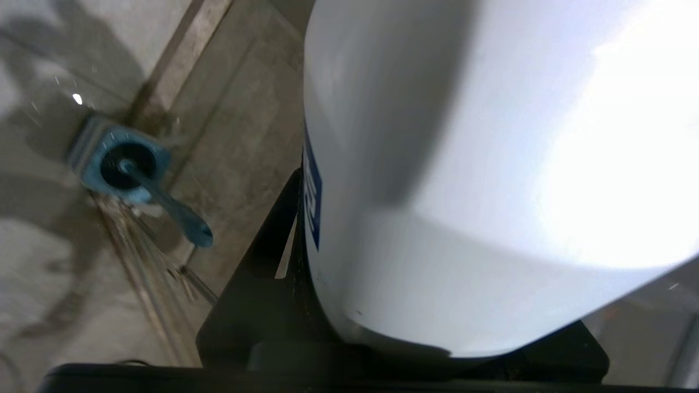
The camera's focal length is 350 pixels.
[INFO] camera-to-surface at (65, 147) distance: 616 millimetres.
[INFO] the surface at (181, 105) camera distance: 693 millimetres.
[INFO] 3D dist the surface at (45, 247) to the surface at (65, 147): 188 millimetres.
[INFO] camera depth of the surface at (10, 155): 567 millimetres.
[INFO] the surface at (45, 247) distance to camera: 631 millimetres.
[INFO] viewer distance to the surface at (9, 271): 601 millimetres.
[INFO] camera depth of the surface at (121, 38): 637 millimetres.
